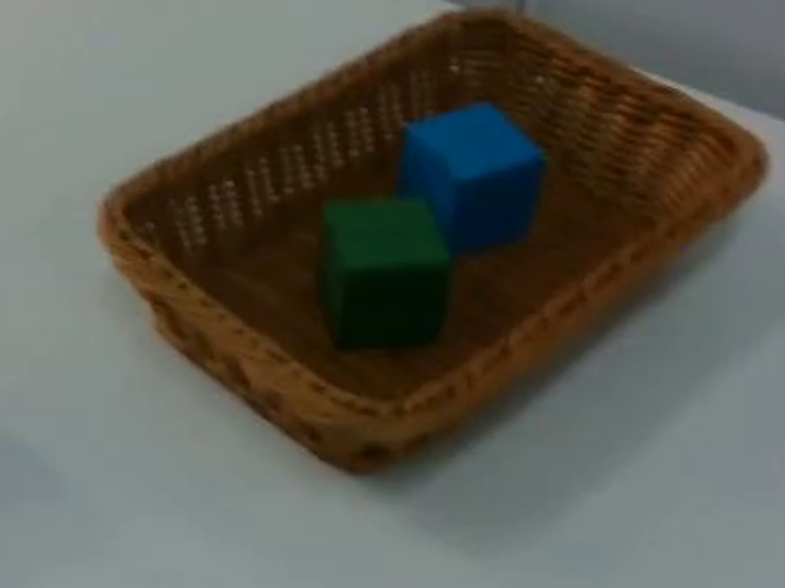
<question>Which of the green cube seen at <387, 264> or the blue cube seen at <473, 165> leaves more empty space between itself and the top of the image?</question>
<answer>The green cube.</answer>
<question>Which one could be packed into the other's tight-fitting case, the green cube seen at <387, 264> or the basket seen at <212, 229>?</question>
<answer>The green cube.</answer>
